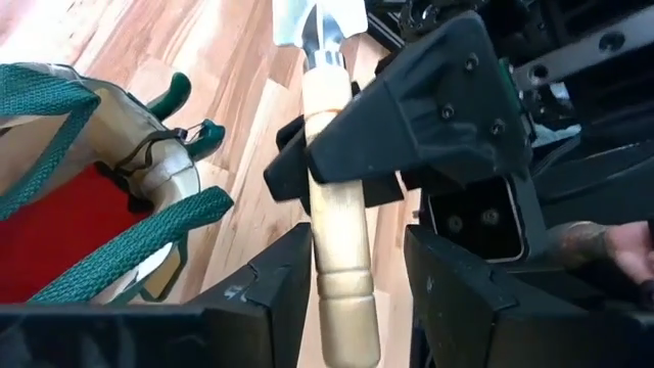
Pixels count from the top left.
**What's the depth to the point at (321, 247)? Reply in plain English.**
From where the picture was taken, the point at (321, 247) is about 100 millimetres away.

**How far away from the viewer does the point at (384, 80) sit? Reply in plain English.**
In camera coordinates, the point at (384, 80) has a depth of 114 millimetres.

**Checking: how far is the point at (346, 199) from my camera right now? Reply in plain English.**
The camera sees the point at (346, 199) at a depth of 102 millimetres.

**I need to know which of the point at (330, 266) and the point at (192, 175) is farther from the camera. Reply in plain English.**
Between the point at (330, 266) and the point at (192, 175), the more distant from the lens is the point at (192, 175).

